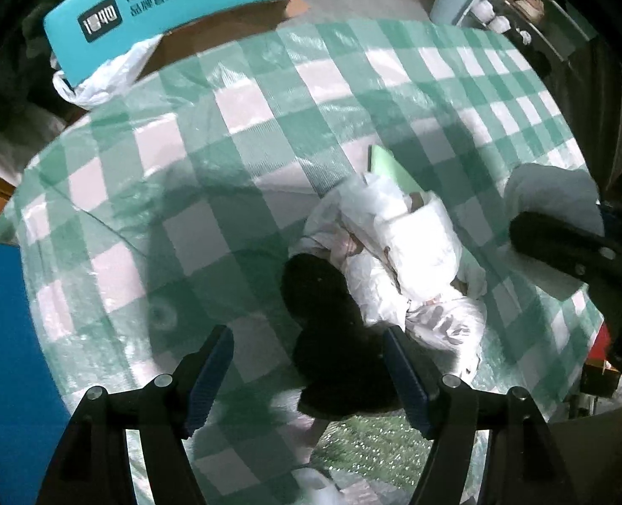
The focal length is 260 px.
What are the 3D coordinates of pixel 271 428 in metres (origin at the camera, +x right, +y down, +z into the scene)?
(-0.023, 0.104, 0.125)

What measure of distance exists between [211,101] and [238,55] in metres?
0.04

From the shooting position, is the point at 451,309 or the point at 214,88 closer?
the point at 451,309

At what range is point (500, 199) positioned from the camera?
0.562 ft

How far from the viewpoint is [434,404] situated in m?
0.06

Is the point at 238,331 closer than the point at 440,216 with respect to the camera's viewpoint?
No

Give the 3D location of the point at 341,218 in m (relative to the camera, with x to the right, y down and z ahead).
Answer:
(0.015, -0.016, 0.122)

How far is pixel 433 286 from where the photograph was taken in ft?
0.34

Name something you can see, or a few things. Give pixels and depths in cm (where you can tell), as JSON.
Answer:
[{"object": "black cloth", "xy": [329, 314], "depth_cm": 11.7}, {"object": "grey sock", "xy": [553, 187]}]

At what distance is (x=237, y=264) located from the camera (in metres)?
0.14

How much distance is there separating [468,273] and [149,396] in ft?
0.45

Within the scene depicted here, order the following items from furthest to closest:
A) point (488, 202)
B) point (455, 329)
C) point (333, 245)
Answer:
point (488, 202) → point (333, 245) → point (455, 329)

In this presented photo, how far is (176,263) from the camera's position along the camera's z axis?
0.13 meters

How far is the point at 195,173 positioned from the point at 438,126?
17.8 cm

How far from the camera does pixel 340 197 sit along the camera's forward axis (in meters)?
0.12

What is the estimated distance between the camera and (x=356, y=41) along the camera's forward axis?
151 mm

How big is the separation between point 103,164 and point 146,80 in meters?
0.07

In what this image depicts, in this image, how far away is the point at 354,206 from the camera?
0.11 m
